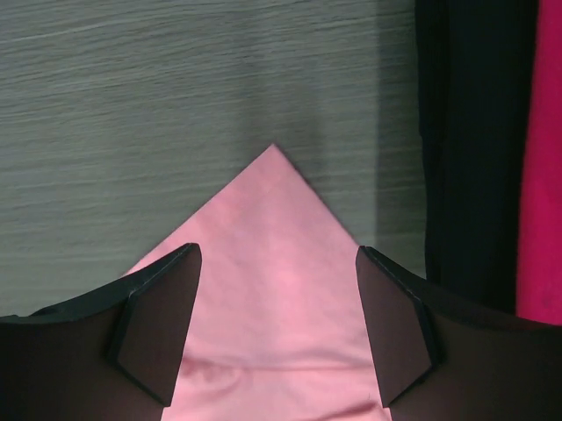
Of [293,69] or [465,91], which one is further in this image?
[293,69]

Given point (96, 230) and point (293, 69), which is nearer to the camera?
point (293, 69)

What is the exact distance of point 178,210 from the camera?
256mm

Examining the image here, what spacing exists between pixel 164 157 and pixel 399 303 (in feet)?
0.68

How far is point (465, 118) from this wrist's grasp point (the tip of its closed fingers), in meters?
0.10

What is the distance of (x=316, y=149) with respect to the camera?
0.777 ft

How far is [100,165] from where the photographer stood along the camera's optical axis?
259mm

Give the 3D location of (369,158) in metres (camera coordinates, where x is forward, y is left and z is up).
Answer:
(0.233, -0.059, 0.035)

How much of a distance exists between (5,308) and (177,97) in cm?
23.4

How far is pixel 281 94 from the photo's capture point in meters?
0.23

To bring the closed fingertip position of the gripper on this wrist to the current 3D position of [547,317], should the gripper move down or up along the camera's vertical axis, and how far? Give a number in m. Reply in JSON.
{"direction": "down", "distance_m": 0.023}

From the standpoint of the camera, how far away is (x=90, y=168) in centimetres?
26.0

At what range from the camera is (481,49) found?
147 millimetres

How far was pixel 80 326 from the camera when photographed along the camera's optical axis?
0.207 ft

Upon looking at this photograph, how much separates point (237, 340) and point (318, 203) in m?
0.12

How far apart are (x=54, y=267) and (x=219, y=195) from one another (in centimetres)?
15.4

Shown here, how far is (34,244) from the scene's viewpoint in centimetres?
27.6

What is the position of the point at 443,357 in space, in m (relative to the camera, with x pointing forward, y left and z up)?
(0.070, -0.033, -0.030)

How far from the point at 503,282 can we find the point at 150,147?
0.23 meters

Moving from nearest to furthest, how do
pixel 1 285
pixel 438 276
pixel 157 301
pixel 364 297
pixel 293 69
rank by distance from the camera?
1. pixel 157 301
2. pixel 364 297
3. pixel 438 276
4. pixel 293 69
5. pixel 1 285

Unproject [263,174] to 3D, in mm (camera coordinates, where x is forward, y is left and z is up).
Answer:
(244, 13, 25)

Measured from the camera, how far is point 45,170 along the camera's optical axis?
0.27m

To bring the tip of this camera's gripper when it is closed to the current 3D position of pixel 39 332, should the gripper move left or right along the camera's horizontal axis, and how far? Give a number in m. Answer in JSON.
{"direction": "left", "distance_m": 0.035}

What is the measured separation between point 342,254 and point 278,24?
16.3 cm

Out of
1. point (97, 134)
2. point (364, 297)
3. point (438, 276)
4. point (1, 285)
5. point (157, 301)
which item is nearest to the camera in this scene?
point (157, 301)

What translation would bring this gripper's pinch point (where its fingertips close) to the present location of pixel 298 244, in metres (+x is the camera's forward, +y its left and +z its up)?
(0.099, -0.014, -0.007)
